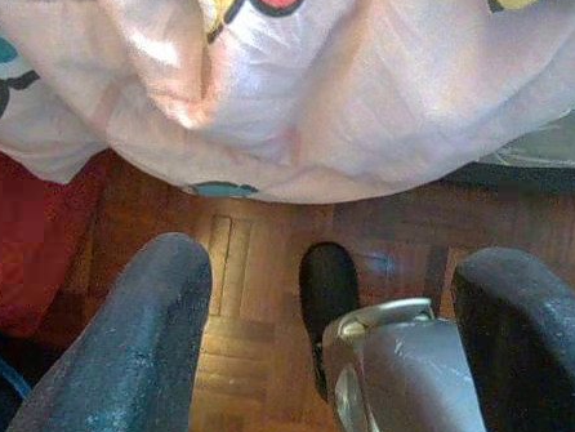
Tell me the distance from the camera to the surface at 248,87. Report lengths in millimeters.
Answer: 227
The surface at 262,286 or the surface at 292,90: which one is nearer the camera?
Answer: surface at 292,90
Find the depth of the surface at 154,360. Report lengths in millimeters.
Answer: 64
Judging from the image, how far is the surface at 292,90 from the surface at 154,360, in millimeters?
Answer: 197
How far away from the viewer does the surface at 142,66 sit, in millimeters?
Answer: 225
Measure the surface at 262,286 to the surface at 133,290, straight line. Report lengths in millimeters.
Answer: 596
